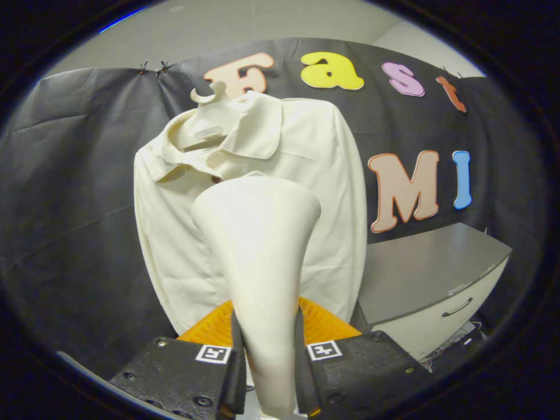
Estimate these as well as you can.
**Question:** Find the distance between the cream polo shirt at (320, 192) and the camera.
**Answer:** Its depth is about 0.247 meters.

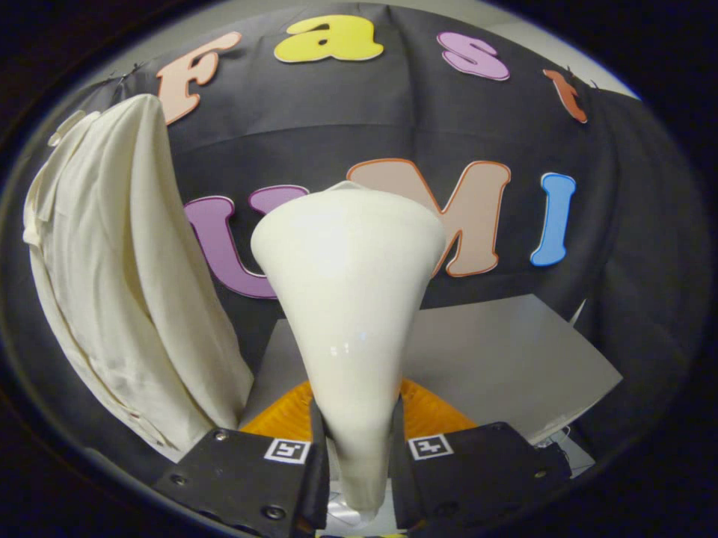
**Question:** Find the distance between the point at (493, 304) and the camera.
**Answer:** Its depth is about 0.414 meters.

